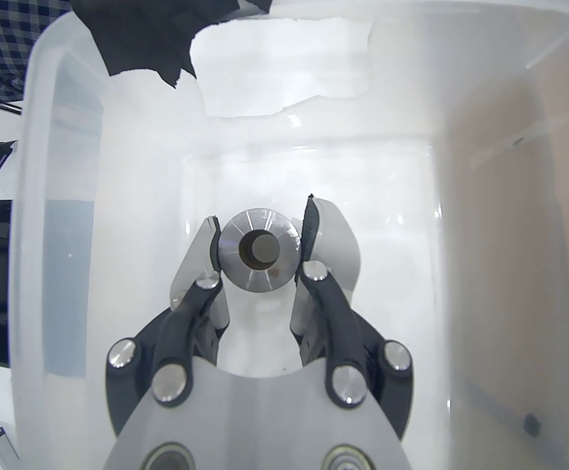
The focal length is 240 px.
Input: What's the z-distance of the spot at 414,201 from the camera?
Output: 6.0 in
Input: How much distance separates the camera from the spot at 256,62?
Output: 3.4 in
Input: The spot at 424,285 — depth?
Output: 6.0 in
Input: Depth of the spot at 133,20 from the viewer?
Output: 2.5 in
Input: The spot at 315,281 further away than the spot at 322,164? (yes/no)
Output: no
Input: Estimate the distance between the camera and the spot at 427,243.
Output: 6.0 in
